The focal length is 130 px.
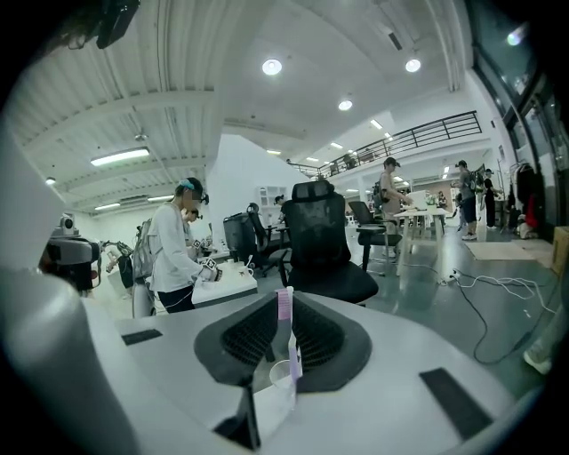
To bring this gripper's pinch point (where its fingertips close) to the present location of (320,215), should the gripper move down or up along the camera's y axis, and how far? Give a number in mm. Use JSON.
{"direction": "up", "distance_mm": 145}

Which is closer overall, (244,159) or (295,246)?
(295,246)

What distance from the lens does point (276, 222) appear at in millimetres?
3894

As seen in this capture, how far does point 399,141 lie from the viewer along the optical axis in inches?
149.17

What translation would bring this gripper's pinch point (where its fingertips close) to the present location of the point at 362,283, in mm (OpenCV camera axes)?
(426, 257, 544)

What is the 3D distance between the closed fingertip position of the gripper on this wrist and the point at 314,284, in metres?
0.71

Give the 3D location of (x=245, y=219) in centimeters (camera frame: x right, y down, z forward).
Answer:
(-71.8, -12.1, 235.3)

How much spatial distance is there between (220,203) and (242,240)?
1024mm

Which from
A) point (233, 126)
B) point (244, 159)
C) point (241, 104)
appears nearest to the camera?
point (244, 159)

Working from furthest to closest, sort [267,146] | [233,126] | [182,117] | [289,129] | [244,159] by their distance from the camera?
[267,146] → [289,129] → [233,126] → [244,159] → [182,117]

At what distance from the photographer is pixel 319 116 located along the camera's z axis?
501.5 centimetres

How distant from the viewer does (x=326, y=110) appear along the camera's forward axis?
4.59 metres

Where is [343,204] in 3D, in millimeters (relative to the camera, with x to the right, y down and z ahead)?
(481, -182, 1064)

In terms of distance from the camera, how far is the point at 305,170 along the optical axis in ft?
22.05

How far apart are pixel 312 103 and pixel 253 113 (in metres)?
2.47

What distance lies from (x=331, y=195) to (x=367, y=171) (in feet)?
17.38

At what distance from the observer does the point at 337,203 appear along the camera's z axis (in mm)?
1068

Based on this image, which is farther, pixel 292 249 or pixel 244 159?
pixel 244 159

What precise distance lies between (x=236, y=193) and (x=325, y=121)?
556.3cm

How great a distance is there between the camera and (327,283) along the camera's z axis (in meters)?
0.72

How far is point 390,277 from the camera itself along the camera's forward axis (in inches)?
52.99

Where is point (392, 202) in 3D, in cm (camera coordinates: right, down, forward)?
(170.4, -39.3, 180.7)

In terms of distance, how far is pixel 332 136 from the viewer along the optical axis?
6110mm

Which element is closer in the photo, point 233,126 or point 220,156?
point 220,156

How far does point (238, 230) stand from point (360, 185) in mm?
5457

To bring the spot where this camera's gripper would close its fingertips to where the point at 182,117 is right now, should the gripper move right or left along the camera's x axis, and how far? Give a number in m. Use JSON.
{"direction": "left", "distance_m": 1.540}

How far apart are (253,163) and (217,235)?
2271mm
